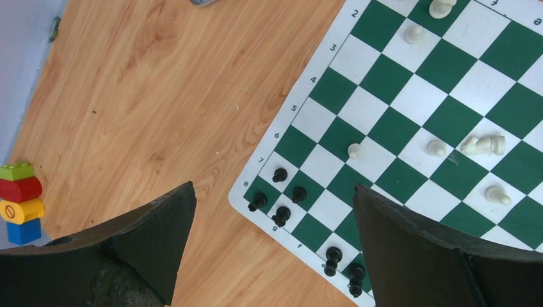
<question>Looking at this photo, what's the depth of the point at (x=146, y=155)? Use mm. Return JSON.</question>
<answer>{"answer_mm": 390}</answer>
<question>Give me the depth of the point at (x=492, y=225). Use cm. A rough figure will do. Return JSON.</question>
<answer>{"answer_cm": 26}</answer>
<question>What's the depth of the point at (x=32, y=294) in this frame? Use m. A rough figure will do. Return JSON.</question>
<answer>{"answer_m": 0.05}</answer>
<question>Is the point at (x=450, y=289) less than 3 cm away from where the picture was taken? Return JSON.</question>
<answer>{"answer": false}</answer>
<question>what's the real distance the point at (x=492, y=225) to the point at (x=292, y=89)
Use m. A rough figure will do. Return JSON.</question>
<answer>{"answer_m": 0.24}</answer>
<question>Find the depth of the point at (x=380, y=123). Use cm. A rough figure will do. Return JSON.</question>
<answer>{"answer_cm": 28}</answer>
